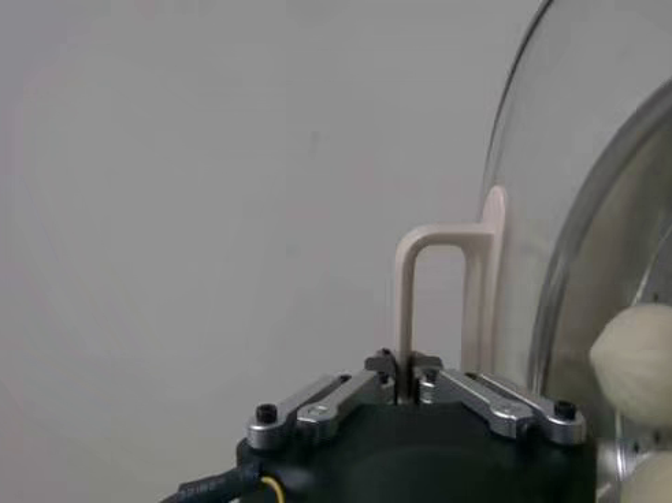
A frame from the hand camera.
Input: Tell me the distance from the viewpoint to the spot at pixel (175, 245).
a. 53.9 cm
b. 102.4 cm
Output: a. 53.9 cm
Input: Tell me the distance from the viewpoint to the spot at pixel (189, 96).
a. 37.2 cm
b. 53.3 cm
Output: b. 53.3 cm
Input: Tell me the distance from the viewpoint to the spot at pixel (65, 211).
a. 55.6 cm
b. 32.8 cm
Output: a. 55.6 cm
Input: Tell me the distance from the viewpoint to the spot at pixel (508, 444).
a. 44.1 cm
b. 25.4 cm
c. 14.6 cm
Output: c. 14.6 cm
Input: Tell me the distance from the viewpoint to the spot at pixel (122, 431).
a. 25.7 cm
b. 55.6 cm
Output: b. 55.6 cm
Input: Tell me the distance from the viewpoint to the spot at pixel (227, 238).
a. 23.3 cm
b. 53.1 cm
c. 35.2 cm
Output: b. 53.1 cm
